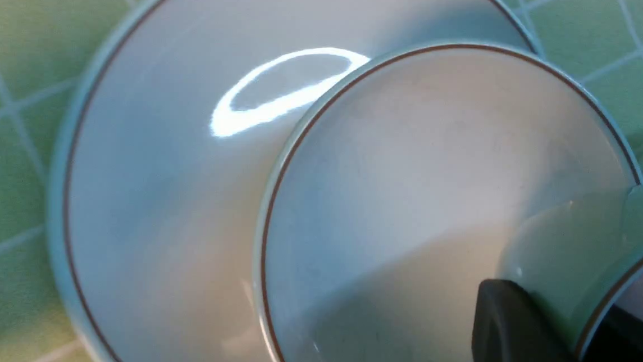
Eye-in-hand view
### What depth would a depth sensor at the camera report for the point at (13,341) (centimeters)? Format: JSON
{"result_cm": 16}

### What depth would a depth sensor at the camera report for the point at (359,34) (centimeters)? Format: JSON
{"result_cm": 20}

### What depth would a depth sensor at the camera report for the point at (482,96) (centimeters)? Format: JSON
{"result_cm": 24}

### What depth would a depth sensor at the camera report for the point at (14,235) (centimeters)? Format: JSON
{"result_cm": 17}

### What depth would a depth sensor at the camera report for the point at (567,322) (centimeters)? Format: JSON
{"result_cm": 10}

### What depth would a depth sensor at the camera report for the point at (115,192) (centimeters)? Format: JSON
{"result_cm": 17}

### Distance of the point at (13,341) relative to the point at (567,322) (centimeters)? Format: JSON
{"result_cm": 16}

